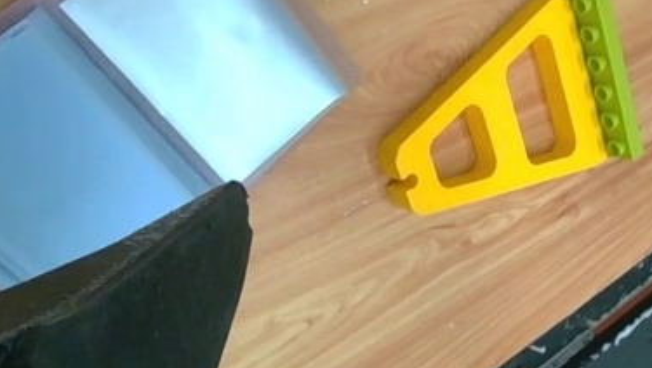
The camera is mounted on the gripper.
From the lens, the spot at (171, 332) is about 118 mm away.
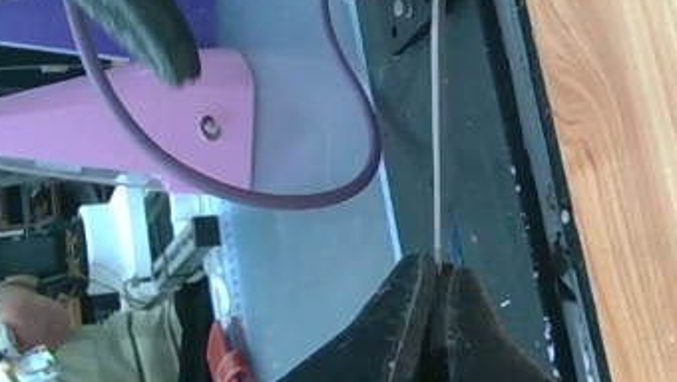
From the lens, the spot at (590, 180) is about 313 mm away.
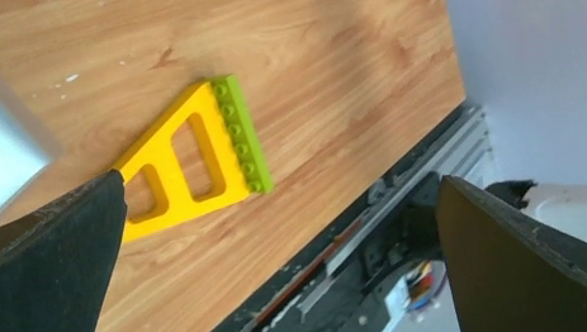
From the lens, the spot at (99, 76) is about 347 mm away.
